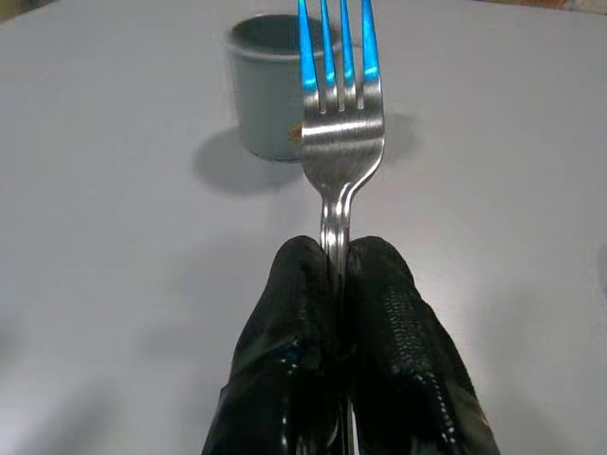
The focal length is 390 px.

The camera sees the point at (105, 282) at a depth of twenty-two centimetres.
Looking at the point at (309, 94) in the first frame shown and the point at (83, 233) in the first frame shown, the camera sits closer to the point at (309, 94) in the first frame shown.
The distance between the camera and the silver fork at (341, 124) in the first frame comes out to twelve centimetres.
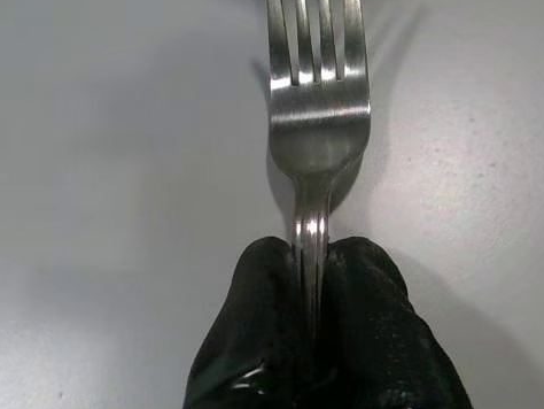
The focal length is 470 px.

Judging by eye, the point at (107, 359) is eleven centimetres from the camera.
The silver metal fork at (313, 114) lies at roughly eleven centimetres from the camera.
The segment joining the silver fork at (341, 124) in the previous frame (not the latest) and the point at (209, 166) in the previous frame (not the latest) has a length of nineteen centimetres.
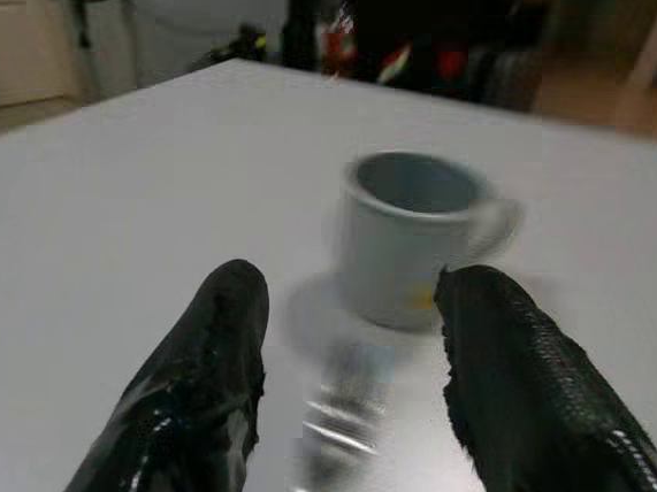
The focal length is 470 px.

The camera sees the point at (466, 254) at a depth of twenty-five centimetres.
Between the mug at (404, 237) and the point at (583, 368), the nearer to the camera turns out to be the point at (583, 368).
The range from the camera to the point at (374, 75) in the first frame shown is twelve centimetres.
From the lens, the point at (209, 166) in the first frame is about twenty-nine centimetres away.
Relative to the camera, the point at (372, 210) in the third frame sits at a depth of twenty-four centimetres.
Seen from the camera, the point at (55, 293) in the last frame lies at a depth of twenty-eight centimetres.
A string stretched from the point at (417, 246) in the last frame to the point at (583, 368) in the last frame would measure seventeen centimetres.
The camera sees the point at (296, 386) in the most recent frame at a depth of twenty-four centimetres.
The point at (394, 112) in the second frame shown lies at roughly twelve centimetres from the camera.
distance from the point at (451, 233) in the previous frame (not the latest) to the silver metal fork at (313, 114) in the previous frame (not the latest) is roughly four centimetres
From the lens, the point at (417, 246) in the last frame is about twenty-three centimetres away.
